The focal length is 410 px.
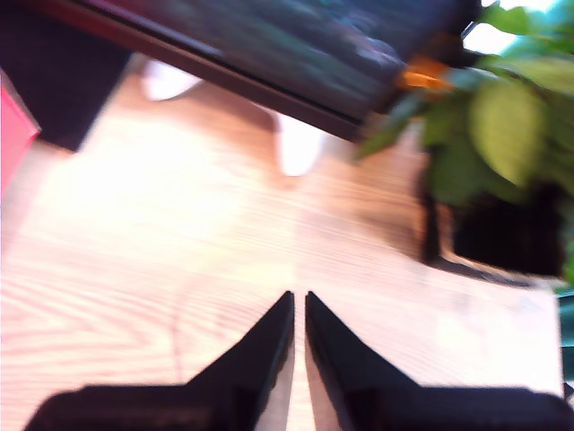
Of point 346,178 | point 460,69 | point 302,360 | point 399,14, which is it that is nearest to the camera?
point 399,14

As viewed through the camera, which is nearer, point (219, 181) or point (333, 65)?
point (333, 65)

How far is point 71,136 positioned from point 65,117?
0.058ft

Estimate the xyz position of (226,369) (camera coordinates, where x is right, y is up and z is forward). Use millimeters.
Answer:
(-13, -31, 84)

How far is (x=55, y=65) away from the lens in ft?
1.094

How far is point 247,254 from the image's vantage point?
32.9 cm

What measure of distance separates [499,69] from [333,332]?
0.689 ft

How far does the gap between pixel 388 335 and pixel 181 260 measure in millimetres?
178

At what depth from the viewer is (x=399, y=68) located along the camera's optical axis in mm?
209

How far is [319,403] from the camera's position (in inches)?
3.88

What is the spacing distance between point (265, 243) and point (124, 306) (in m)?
0.115

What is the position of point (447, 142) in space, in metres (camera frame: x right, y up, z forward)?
(0.100, 0.047, 0.264)

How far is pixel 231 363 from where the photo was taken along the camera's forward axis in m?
0.086

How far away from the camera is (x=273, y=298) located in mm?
323

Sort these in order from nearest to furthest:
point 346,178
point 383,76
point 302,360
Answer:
1. point 383,76
2. point 302,360
3. point 346,178

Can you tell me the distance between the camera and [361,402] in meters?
0.063

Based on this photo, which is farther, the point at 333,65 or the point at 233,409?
the point at 333,65

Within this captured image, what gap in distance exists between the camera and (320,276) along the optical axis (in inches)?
13.34

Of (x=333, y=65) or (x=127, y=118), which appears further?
(x=127, y=118)

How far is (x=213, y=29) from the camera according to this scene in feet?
0.703

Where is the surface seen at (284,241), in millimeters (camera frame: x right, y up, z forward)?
(-6, -21, 341)

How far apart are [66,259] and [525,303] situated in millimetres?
391
